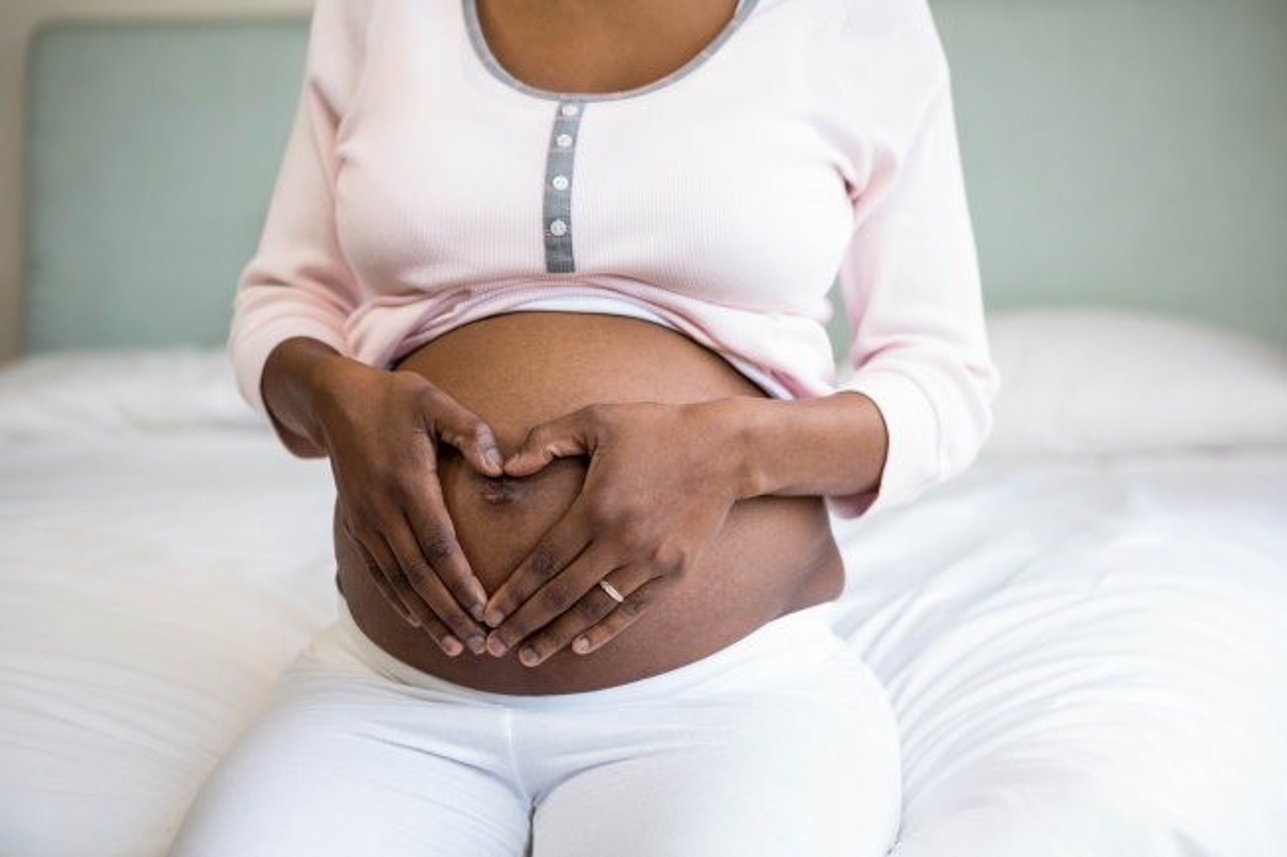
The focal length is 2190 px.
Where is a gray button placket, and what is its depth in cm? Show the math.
Position in the image: (561, 187)
Edge pixels: (555, 272), (567, 99)
Size in pixels = √((567 - 555)² + (272 - 99)²) = 173 px
Actual size ≈ 12.0 cm
Depth = focal length · actual size / size in pixels = 2190 · 12.0 / 173 = 151.9 cm
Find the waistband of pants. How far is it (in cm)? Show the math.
Position in the image: (703, 673)
Edge pixels: (367, 666), (854, 654)
Size in pixels = √((854 - 367)² + (666 - 654)²) = 487 px
Actual size ≈ 32.9 cm
Depth = focal length · actual size / size in pixels = 2190 · 32.9 / 487 = 147.9 cm
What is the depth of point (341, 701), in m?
1.458
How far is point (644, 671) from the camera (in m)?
1.442
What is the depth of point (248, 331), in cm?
168.9
